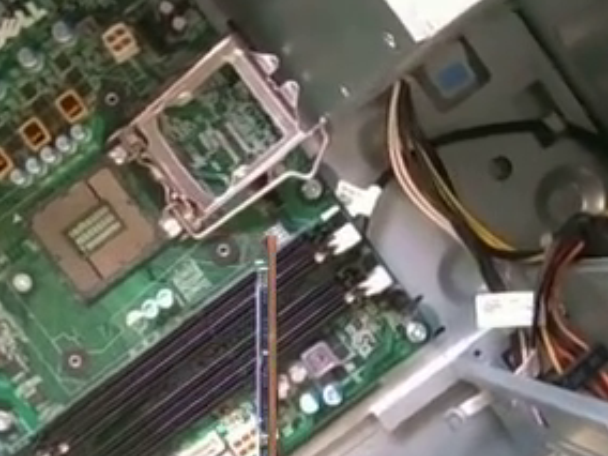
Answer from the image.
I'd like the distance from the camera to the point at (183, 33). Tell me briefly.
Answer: Around 13.5in.
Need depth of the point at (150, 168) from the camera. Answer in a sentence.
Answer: The camera is 13.1in from the point at (150, 168).
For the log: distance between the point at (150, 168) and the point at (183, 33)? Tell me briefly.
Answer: approx 2.2in
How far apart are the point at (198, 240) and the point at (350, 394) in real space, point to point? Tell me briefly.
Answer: About 3.5in, straight-line.
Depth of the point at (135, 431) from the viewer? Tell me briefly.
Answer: 12.9in.
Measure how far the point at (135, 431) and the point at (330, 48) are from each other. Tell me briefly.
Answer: About 6.5in apart.
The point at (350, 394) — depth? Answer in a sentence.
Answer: The point at (350, 394) sits about 13.6in away.
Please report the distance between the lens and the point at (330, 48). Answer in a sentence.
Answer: That's 10.5in.
